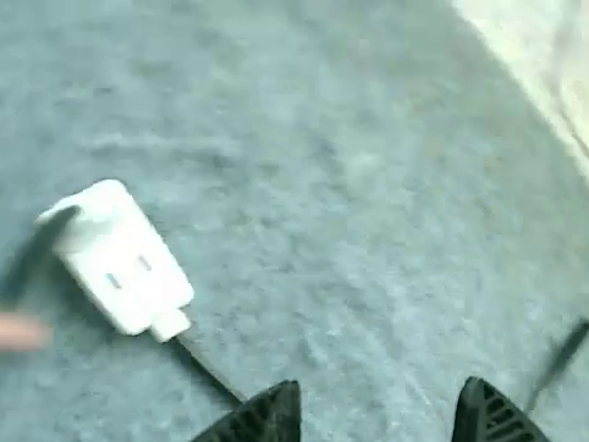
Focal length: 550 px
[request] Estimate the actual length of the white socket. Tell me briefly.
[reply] Roughly 0.059m.
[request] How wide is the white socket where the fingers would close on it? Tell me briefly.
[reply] About 0.031m, judging by the image.
